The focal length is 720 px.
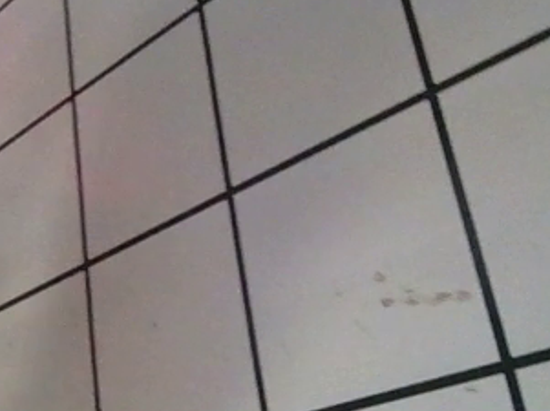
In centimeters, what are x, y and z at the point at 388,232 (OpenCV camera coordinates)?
(4.1, 1.0, 26.1)

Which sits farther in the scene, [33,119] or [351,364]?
[33,119]

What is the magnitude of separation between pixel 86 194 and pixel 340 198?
161mm

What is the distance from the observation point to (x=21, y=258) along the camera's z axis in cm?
40.7

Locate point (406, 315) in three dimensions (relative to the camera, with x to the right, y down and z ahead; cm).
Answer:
(4.6, 3.8, 25.0)

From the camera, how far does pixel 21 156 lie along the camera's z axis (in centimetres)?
42.7

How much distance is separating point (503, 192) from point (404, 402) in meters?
0.078

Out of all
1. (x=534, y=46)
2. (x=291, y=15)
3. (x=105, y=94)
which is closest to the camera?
(x=534, y=46)

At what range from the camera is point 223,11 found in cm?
34.1

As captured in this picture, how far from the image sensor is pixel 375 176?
0.883ft

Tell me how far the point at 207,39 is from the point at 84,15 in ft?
0.352

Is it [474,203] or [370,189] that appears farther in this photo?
[370,189]

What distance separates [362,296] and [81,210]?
18.0 centimetres

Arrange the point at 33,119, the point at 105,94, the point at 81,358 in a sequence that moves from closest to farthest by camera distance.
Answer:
the point at 81,358, the point at 105,94, the point at 33,119

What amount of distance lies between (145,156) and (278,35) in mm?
91

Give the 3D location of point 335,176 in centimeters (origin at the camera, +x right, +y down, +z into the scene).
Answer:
(2.4, -1.1, 28.1)

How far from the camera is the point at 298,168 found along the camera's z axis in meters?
0.293

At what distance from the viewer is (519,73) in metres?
0.241

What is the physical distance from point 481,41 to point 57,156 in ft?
0.811

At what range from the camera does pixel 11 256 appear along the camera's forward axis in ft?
1.357

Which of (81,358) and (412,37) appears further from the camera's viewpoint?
(81,358)

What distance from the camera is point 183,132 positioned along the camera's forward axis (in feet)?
1.121

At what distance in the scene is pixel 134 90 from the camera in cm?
37.1
